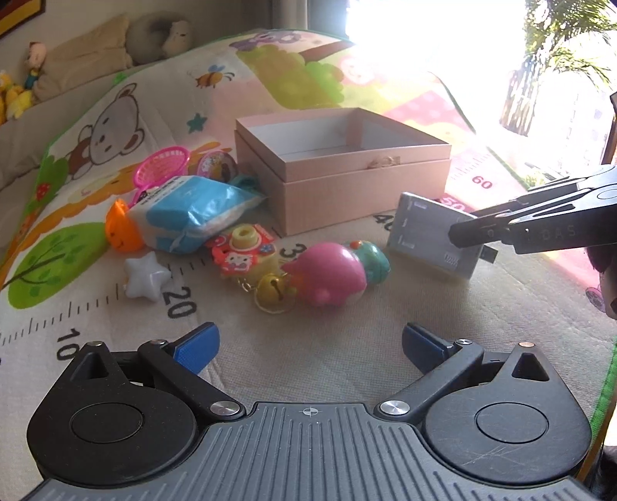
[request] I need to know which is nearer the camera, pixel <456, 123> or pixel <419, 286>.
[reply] Pixel <419, 286>.
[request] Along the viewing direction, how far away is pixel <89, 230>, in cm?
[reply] Looks like 26.4 centimeters.
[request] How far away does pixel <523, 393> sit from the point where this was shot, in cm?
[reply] The camera is 5.4 centimeters from pixel <523, 393>.
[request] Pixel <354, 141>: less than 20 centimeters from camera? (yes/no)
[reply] No.
